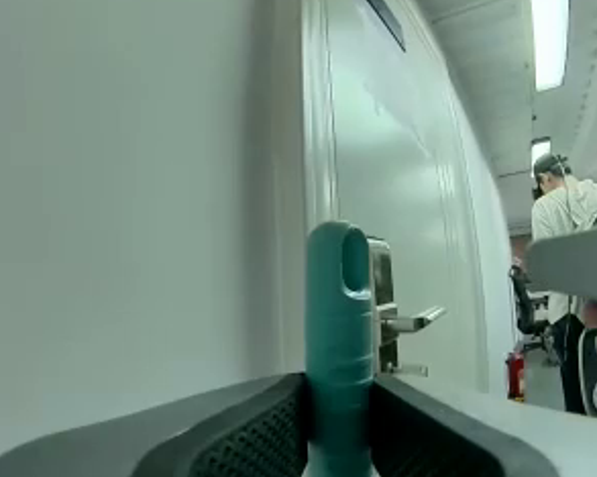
Input: How far apart, point to point, are the surface at x=512, y=41 and the surface at x=412, y=111?
(A) 10 inches
(B) 20 inches
(C) 38 inches
(D) 72 inches
Output: D
Input: Guess how far the surface at x=512, y=41 is from the lens.
(A) 64 inches
(B) 8 inches
(C) 16 inches
(D) 32 inches
Output: A
Input: Can you measure the surface at x=547, y=37 to the surface at x=119, y=233?
(A) 80 inches
(B) 40 inches
Output: A
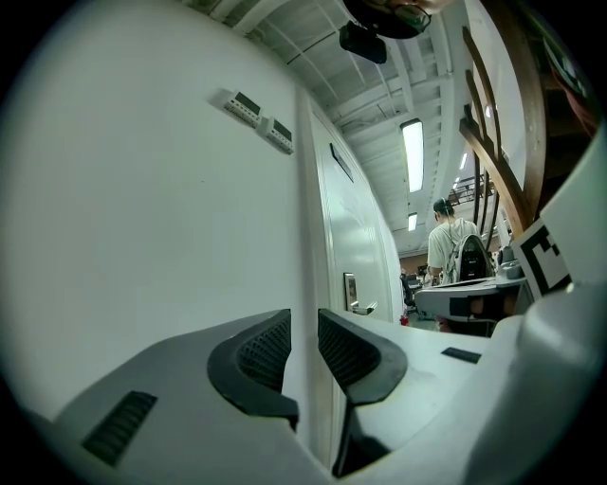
Input: How far apart, point to point, are the surface at x=358, y=171 and the surface at x=356, y=285?
(A) 44 inches
(B) 18 inches
(C) 28 inches
(D) 12 inches
Output: A
Input: Guess how far the surface at x=329, y=200 is from the lens.
(A) 5 inches
(B) 10 inches
(C) 20 inches
Output: C
Input: Can you measure the surface at x=232, y=207 to the surface at x=386, y=299?
(A) 30 inches
(B) 87 inches
(C) 51 inches
(D) 17 inches
Output: C
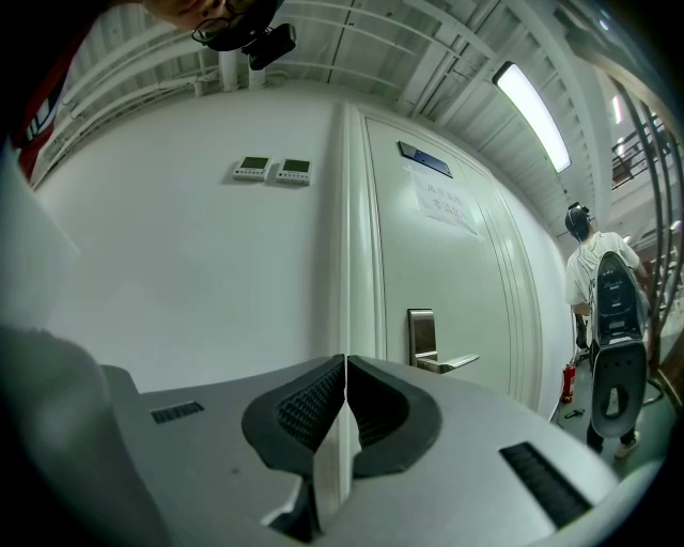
Input: How far apart, point to point, are the surface at x=332, y=200 and the surface at x=234, y=250?
(A) 10 inches
(B) 7 inches
Output: A
Input: Guess how far the surface at x=398, y=295 is from the lens.
(A) 14 inches
(B) 8 inches
(C) 25 inches
(D) 44 inches
Output: A
Input: Can you measure the surface at x=398, y=295 to the surface at x=398, y=318?
(A) 1 inch
(B) 2 inches
Output: B
